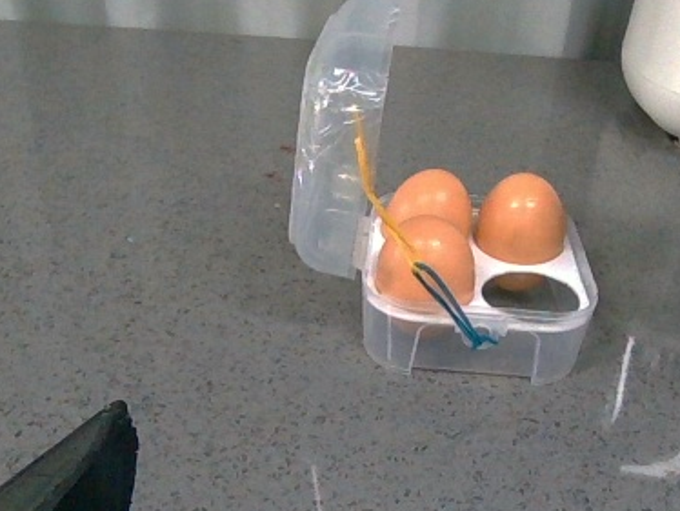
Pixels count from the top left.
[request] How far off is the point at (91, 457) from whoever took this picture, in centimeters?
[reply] It's about 8.6 centimeters away.
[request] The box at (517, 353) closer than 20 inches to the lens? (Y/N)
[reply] Y
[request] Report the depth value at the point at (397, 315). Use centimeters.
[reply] Around 29.4 centimeters.
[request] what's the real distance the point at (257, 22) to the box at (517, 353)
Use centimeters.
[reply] roughly 56.4 centimeters
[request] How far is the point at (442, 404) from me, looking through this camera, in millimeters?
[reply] I'd say 295 millimeters.
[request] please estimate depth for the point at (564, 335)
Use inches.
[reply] Roughly 11.6 inches.
